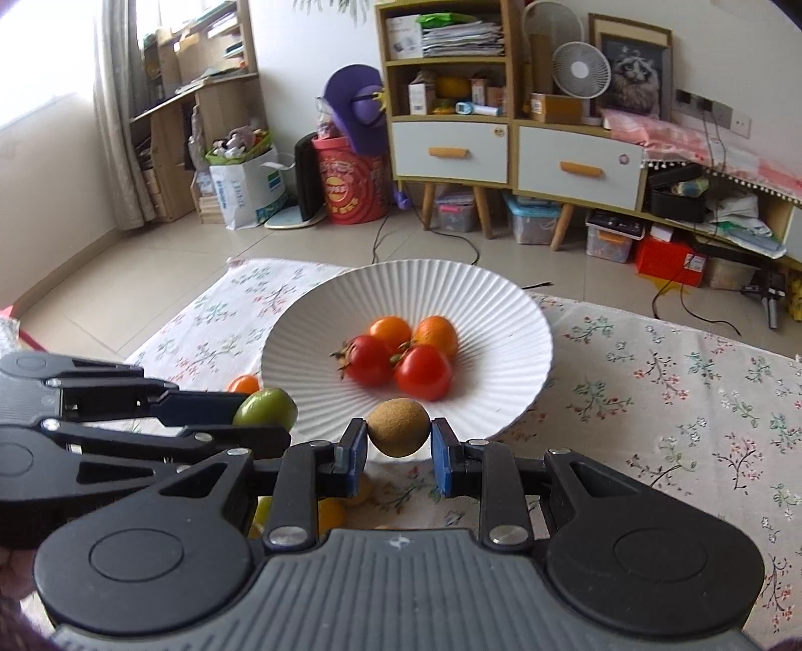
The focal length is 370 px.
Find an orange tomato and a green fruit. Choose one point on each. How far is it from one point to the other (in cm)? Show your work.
Orange tomato: pixel (435, 331), depth ≈ 26.4 cm
Green fruit: pixel (271, 405), depth ≈ 16.3 cm
Gap across the image ≈ 9.2 cm
Depth gap = 26.4 - 16.3 = 10.1 cm
Total distance = √(gap across the image² + depth gap²) = √(9.2² + 10.1²) = 13.7 cm
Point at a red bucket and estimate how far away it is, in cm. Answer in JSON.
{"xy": [355, 193], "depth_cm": 125.4}
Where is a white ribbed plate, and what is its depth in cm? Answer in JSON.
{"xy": [502, 364], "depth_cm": 24.7}
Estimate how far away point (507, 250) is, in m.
1.09
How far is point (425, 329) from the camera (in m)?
0.27
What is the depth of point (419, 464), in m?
0.22
